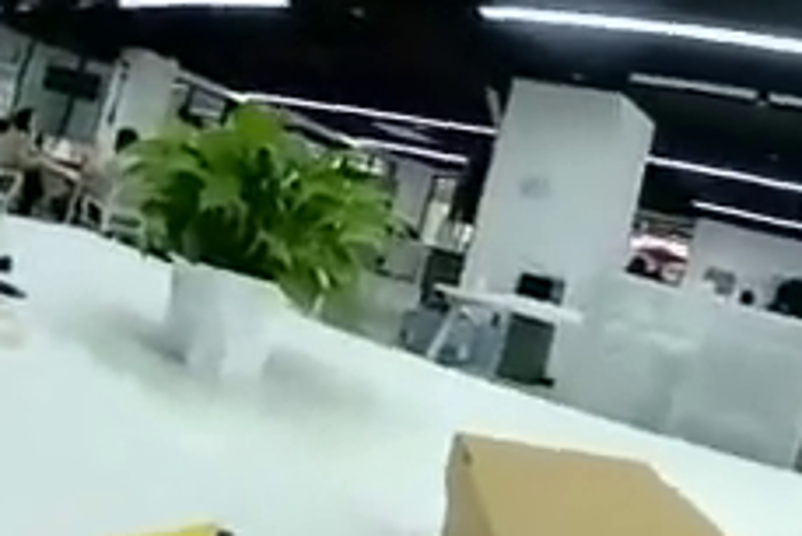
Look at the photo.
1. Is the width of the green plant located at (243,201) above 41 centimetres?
No
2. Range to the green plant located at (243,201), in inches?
31.6
